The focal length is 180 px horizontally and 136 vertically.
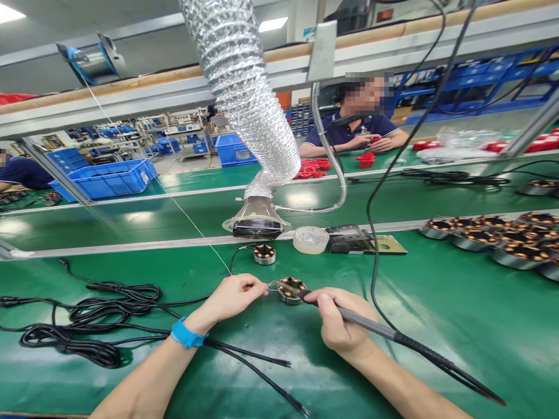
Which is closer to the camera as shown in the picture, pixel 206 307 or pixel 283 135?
pixel 206 307

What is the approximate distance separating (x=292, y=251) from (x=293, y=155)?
33.4 cm

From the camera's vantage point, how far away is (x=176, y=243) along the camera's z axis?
54.1cm

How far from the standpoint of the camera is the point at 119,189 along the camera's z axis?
2.792 ft

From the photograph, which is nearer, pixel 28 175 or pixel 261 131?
pixel 261 131

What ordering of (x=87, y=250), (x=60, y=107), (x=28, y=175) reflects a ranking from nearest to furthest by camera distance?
1. (x=60, y=107)
2. (x=87, y=250)
3. (x=28, y=175)

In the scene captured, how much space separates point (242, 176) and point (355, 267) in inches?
32.42

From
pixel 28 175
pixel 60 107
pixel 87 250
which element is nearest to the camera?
pixel 60 107

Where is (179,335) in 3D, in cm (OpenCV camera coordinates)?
(-14.5, 25.1, 24.2)

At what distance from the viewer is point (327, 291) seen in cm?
27.3

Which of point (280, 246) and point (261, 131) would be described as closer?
point (261, 131)

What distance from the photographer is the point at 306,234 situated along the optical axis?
57.4cm

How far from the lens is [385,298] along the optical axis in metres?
0.411

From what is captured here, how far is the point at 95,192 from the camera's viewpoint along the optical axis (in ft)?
2.588

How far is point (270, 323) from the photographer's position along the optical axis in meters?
0.357

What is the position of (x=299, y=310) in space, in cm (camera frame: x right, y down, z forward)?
(3.6, 26.2, 38.6)

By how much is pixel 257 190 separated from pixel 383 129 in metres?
1.271

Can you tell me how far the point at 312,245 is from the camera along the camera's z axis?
0.518 metres

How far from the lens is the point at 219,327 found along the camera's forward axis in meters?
0.338

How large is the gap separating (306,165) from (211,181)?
525mm

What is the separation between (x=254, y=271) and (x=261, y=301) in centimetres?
8.6

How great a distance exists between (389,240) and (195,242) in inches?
20.98

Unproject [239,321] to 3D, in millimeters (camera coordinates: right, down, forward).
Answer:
(-77, 291, 352)
